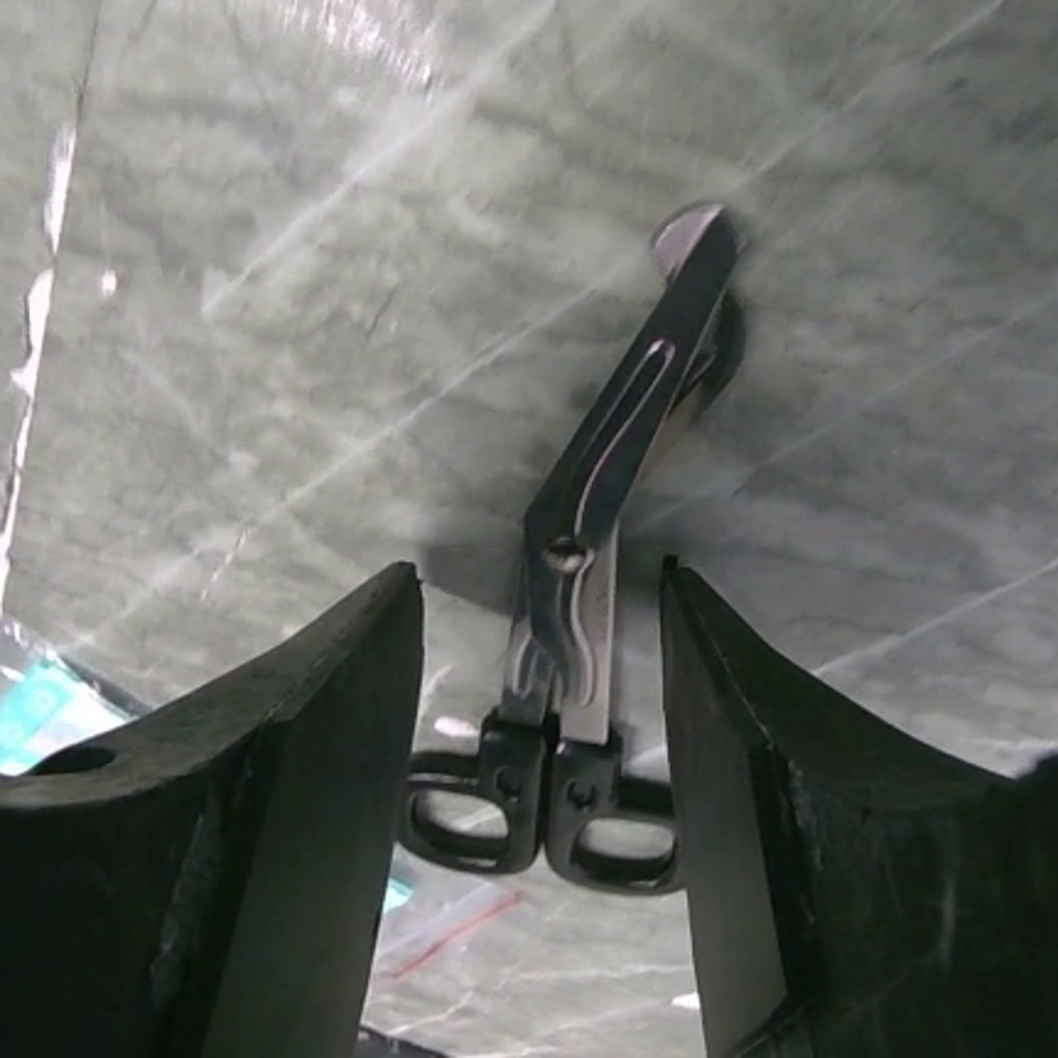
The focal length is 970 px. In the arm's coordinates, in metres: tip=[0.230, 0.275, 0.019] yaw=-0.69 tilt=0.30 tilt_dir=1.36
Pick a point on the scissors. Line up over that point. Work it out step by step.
Scissors: pixel (546, 762)
Going straight down, the gripper lands at: (539, 583)
Gap right in the picture ≈ 0.000 m
Gap up in the picture ≈ -0.044 m
Picture right, in the arm's axes = (cos(yaw), sin(yaw)) = (cos(-0.69), sin(-0.69)) = (0.771, -0.637)
Picture up, in the arm's axes = (-sin(yaw), cos(yaw)) = (0.637, 0.771)
Move = gap right * picture right + gap up * picture up = 0.000 * (0.771, -0.637) + (-0.044) * (0.637, 0.771) = (-0.028, -0.034) m
Goal = tip + move = (0.230, 0.275) + (-0.028, -0.034) = (0.202, 0.241) m
Length of the move = sqrt((-0.028)^2 + (-0.034)^2) = 0.044 m
Lined up to begin with (within 0.02 m)? 0.044 >= 0.02, so no
